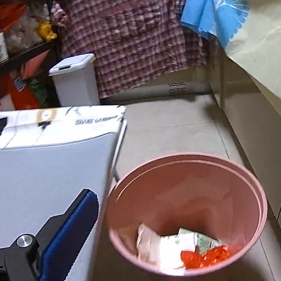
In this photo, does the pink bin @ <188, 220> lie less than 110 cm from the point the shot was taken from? Yes
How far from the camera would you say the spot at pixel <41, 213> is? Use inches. 12.7 in
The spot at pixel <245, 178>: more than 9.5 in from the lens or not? Yes
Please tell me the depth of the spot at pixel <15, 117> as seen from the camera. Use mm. 587 mm
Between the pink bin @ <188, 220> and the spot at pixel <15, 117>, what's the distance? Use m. 0.520 m
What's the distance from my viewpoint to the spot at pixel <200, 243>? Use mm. 446 mm
